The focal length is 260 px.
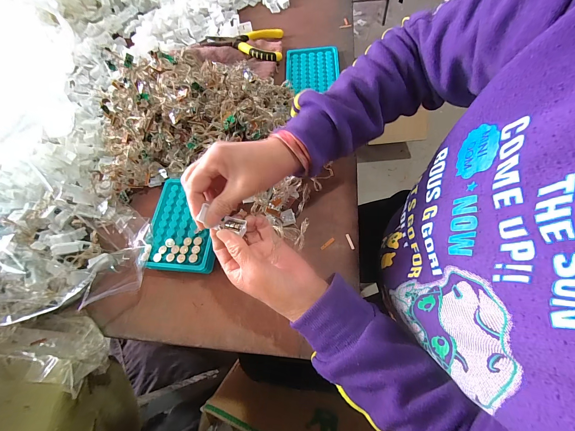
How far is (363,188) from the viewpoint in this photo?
1180 millimetres

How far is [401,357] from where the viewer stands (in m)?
0.239

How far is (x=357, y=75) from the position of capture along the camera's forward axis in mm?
282

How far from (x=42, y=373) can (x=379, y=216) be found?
24.08 inches

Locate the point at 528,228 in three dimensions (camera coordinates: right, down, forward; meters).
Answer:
(0.156, 0.009, 0.168)

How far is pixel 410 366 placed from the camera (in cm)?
23.7

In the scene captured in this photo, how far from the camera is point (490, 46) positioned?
21.5 centimetres

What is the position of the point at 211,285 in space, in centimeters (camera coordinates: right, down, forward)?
(-9.9, 9.1, 33.9)

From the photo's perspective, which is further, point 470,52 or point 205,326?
point 205,326

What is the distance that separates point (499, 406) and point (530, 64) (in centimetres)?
23.3

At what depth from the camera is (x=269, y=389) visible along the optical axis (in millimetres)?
526

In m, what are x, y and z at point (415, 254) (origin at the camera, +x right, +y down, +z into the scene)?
(0.144, 0.044, 0.291)

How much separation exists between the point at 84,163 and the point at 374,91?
1.539 ft

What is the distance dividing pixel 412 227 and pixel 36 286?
459mm

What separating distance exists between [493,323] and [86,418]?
0.423m

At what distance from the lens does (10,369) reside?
0.289 m

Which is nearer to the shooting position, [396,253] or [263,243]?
[263,243]

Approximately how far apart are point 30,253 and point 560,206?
54.2 cm

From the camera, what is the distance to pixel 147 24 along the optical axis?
0.574 m

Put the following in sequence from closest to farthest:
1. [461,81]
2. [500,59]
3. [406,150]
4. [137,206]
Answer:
[500,59] < [461,81] < [137,206] < [406,150]

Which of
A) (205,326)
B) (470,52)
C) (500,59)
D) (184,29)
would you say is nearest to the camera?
(500,59)

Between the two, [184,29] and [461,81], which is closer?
[461,81]

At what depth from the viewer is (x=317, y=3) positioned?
0.577m
